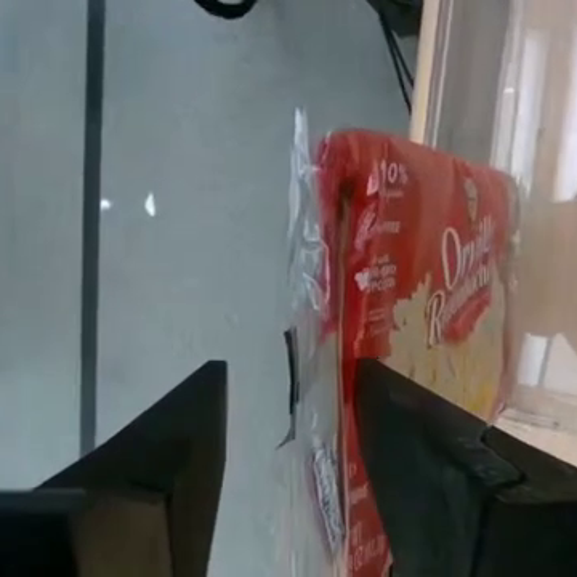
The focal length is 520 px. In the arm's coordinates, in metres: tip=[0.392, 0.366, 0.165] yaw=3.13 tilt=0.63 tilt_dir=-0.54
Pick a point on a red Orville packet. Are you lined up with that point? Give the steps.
Red Orville packet: at (417, 207)
Going straight down, the gripper lands at: (300, 384)
Error right in the picture ≈ 0.019 m
Error up in the picture ≈ 0.037 m
Picture right, in the arm's axes = (cos(yaw), sin(yaw)) = (cos(3.13), sin(3.13)) = (-1.000, 0.012)
Picture up, in the arm's axes = (-sin(yaw), cos(yaw)) = (-0.012, -1.000)
Move = error right · picture right + error up · picture up = 0.019 · (-1.000, 0.012) + 0.037 · (-0.012, -1.000) = (-0.019, -0.037) m
Target = tip + move = (0.392, 0.366) + (-0.019, -0.037) = (0.373, 0.329) m
Distance to move = √((-0.019)² + (-0.037)²) = 0.042 m
Lined up (within 0.02 m)? 0.042 ≥ 0.02, so no
